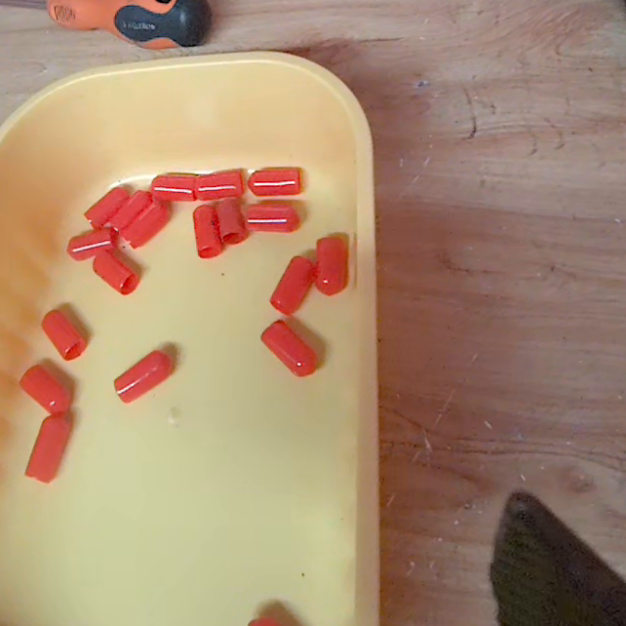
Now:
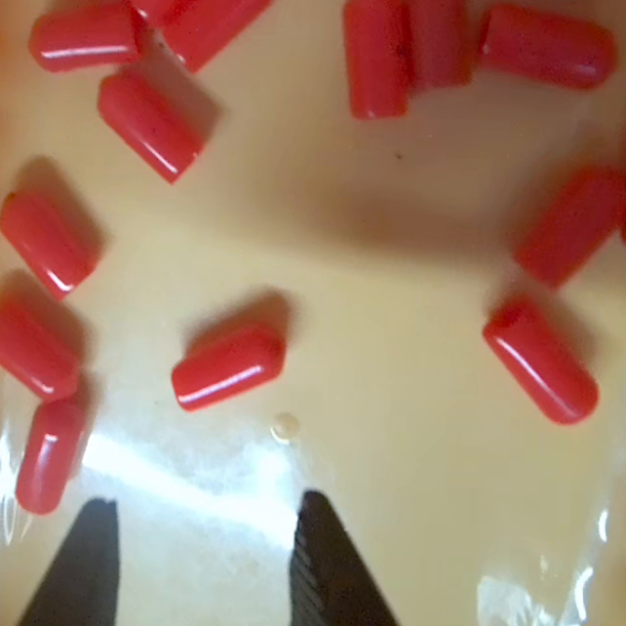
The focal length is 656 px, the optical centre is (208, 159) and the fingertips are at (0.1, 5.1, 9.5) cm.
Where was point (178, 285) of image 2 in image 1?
[123, 349]
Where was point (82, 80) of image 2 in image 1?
[88, 260]
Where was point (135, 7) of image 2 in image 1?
[112, 227]
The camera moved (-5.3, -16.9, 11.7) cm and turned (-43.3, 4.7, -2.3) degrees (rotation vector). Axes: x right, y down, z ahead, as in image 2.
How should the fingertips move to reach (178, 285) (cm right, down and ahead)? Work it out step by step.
In image 1: (123, 349)
Lens distortion: small
Corrected for the turn = (123, 349) rotated by (43.3, -4.7, 2.3) degrees = (58, -184)
Shift in y = -184 − 285 = -469 px
Pixels from centre = -184 − 159 = -343 px
Depth = (focal length × move down − pixels from centre × move ahead) / shift = (656 × (-16.9) − (-343) × 11.7) / (-469) = (-11086.4 − (-4013.1)) / (-469) = -7073.3 / (-469) = 15.1 cm
Right of the camera ≈ -0.7 cm
Down from the camera ≈ 2.7 cm
From the fingertips = (right, down, depth) − fingertips = (-0.7, 2.7, 15.1) − (0.1, 5.1, 9.5) = (-0.8, -2.4, 5.6) cm
If I closed now, would that point be between the fingertips? no
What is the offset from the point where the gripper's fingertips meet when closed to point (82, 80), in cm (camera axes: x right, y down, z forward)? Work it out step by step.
In image 1: (88, 260)
Lens distortion: small
Corrected for the turn = (88, 260) rotated by (43.3, -4.7, 2.3) degrees = (5, -305)
Shift in y = -305 − 80 = -385 px
Pixels from centre = -305 − 159 = -464 px
Depth = (focal length × move down − pixels from centre × move ahead) / shift = (656 × (-16.9) − (-464) × 11.7) / (-385) = (-11086.4 − (-5428.8)) / (-385) = -5657.6 / (-385) = 14.7 cm
Right of the camera ≈ -2.8 cm
Down from the camera ≈ -1.6 cm
From the fingertips = (right, down, depth) − fingertips = (-2.8, -1.6, 14.7) − (0.1, 5.1, 9.5) = (-2.9, -6.7, 5.2) cm
If I closed now, would that point be between the fingertips? no
